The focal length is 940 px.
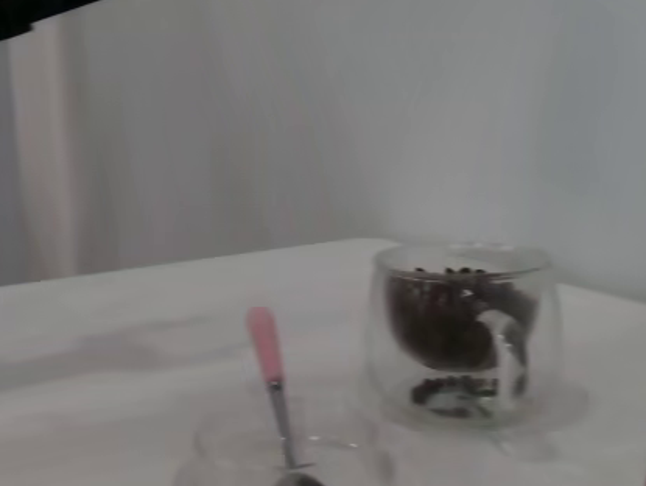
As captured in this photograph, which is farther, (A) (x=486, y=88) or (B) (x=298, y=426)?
(A) (x=486, y=88)

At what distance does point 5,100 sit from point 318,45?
0.608 meters

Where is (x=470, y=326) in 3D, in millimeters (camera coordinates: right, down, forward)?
(71, 40, 453)

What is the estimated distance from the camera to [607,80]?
2.133ft

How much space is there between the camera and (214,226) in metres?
1.127

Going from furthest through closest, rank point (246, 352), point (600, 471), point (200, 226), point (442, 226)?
point (200, 226), point (442, 226), point (246, 352), point (600, 471)

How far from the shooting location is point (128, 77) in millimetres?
1229

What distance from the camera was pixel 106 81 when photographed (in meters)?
1.278

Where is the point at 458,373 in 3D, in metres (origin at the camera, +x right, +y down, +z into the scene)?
(0.066, 0.064, 0.460)

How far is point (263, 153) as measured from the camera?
1028 mm

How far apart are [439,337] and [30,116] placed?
1036mm

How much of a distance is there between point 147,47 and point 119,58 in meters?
0.075

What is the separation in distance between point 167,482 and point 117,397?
0.115 meters

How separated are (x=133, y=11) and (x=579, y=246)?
0.714 metres

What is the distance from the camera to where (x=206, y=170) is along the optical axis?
111.9 centimetres

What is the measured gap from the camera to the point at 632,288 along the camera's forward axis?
66.7cm

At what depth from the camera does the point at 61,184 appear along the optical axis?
1.410 metres

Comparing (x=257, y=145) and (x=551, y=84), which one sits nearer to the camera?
(x=551, y=84)

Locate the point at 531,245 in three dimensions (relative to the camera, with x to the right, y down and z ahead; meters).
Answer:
(0.166, 0.002, 0.743)

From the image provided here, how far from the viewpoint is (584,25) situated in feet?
2.158

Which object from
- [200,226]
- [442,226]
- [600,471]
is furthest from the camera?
[200,226]

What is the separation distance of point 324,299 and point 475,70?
0.228 meters

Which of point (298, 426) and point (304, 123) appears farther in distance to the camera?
point (304, 123)
